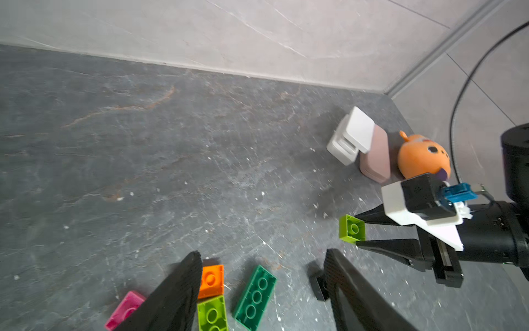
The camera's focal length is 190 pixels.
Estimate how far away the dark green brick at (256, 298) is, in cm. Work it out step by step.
Actual size ≈ 3.7 cm
Endpoints: (242, 292), (267, 304)
Apparent size = √((267 − 242)² + (304 − 292)²) = 28 px
Depth = focal length × actual size ÷ apparent size = 190 × 3.7 ÷ 28 = 25.1 cm
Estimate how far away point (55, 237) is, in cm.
22.0
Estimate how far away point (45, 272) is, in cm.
20.4
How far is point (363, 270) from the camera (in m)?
0.34
